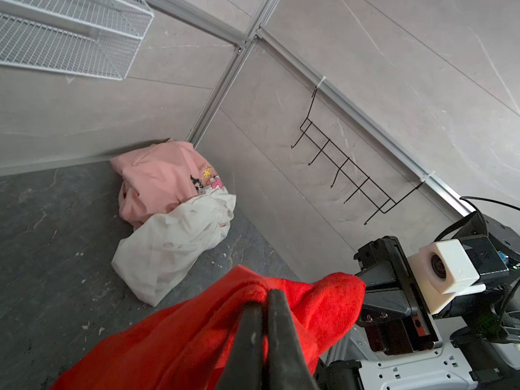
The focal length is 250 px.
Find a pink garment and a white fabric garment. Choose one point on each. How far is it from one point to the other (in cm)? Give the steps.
Pink garment: at (165, 172), depth ≈ 61.7 cm
White fabric garment: at (153, 261), depth ≈ 49.8 cm
Offset in the image plane ≈ 16.7 cm
Depth offset = 61.7 - 49.8 = 11.9 cm
Straight-line distance = √(offset in the image plane² + depth offset²) = √(16.7² + 11.9²) = 20.5 cm
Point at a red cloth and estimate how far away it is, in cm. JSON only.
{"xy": [185, 368], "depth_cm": 8.2}
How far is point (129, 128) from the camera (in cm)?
70.5
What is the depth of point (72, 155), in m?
0.621
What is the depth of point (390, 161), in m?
0.674
